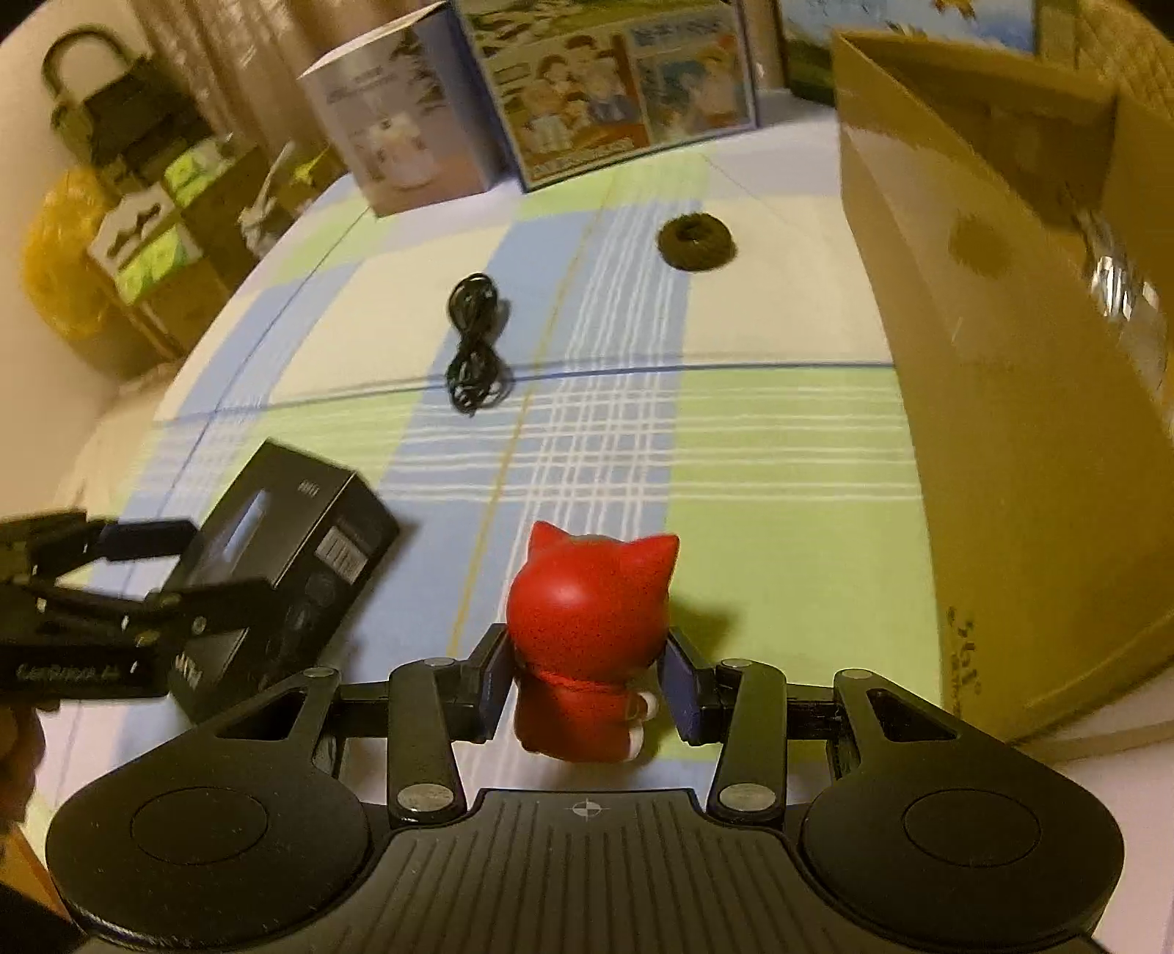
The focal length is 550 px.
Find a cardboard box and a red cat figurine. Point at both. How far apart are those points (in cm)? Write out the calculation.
Cardboard box: pixel (972, 153), depth ≈ 8.5 cm
Red cat figurine: pixel (588, 601), depth ≈ 12.0 cm
Difference in the image plane ≈ 13.9 cm
Depth difference = 12.0 - 8.5 = 3.5 cm
Straight-line distance = √(difference in the image plane² + depth difference²) = √(13.9² + 3.5²) = 14.3 cm
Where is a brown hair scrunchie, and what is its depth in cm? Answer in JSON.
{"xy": [695, 243], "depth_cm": 27.9}
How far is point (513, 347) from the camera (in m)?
0.291
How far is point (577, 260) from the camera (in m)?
0.324
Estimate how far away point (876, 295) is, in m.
0.239
